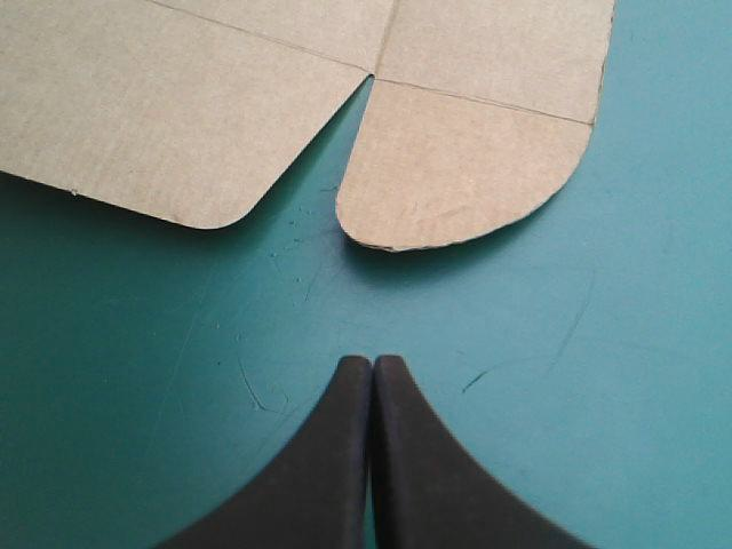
Q1. Can you tell how far pixel (482, 63) is from the camera, in inches? Just the number.
A1. 9.9

Q2. i need the depth for pixel (453, 440)
Report lengths in inches. Just the number.
A2. 3.4

Q3. Check whether the distance from the camera to pixel (144, 347) exceeds 5 in.
A3. yes

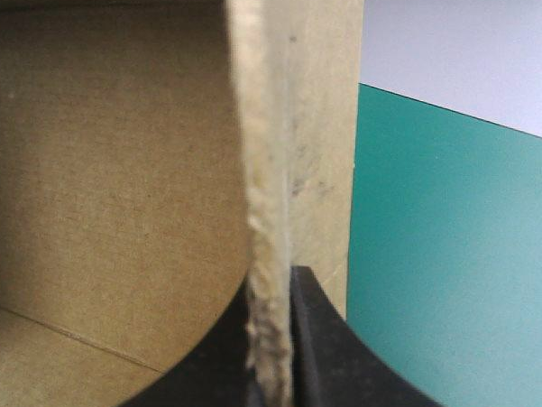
Q4. Can you tell how far pixel (303, 278) is from the camera, in inches? Just the number.
A4. 4.4

Q5. i need the depth for pixel (511, 344)
Report lengths in inches. Just the number.
A5. 15.4

Q6. Check whether the distance from the camera to pixel (383, 119) exceeds 50 in.
A6. no

